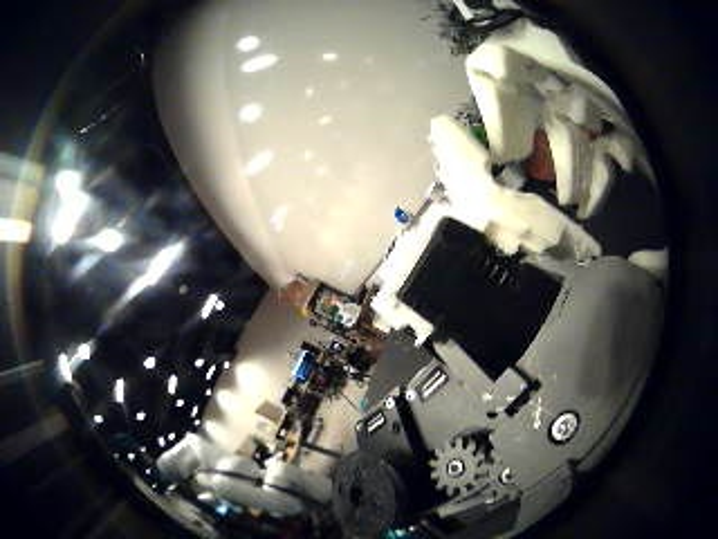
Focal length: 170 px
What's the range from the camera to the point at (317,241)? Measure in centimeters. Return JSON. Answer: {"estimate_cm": 160.7}
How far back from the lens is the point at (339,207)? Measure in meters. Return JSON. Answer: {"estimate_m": 1.099}
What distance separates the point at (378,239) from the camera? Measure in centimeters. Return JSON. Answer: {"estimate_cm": 119.6}
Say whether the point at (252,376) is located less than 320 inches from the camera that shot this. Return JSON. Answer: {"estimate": true}
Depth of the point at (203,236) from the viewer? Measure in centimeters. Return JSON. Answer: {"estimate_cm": 318.1}
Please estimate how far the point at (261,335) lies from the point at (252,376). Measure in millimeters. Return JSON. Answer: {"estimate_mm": 1579}
